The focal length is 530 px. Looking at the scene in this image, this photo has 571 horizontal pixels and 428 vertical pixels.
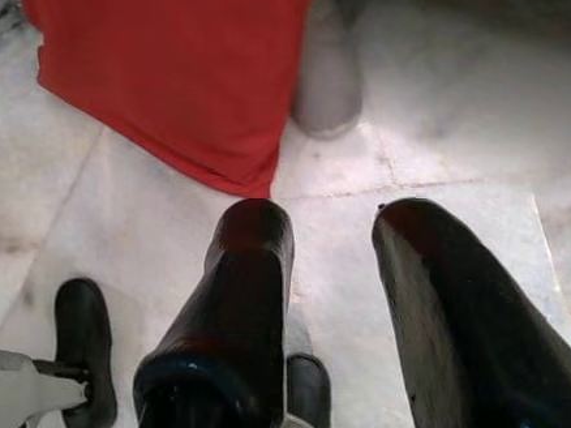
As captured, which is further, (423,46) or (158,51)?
(423,46)

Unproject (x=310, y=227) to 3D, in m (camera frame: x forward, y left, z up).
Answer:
(0.662, -0.030, -0.016)

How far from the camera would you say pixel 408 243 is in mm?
86

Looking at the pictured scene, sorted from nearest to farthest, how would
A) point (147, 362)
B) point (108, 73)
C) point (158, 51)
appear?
point (147, 362) < point (158, 51) < point (108, 73)

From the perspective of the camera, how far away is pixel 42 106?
2.328ft

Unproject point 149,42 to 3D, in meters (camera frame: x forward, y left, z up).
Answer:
(0.441, 0.119, 0.149)

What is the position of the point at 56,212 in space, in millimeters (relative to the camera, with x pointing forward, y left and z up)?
(693, 310, 2)

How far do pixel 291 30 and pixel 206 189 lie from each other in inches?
11.45

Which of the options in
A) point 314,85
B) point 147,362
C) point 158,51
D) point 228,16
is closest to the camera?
point 147,362

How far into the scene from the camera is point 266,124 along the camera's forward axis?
0.57 meters

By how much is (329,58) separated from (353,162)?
135 mm

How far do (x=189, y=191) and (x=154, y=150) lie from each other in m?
0.07

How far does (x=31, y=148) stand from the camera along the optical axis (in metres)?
0.70

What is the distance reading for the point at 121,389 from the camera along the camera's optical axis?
0.67 meters

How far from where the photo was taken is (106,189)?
2.259ft

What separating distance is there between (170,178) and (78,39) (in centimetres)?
24.1

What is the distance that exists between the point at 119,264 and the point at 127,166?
0.13m

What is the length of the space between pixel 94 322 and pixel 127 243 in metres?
0.11

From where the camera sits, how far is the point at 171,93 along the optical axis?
20.26 inches

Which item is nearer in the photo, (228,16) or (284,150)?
(228,16)

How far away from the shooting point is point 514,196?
2.117 feet

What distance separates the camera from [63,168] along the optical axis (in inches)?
27.46
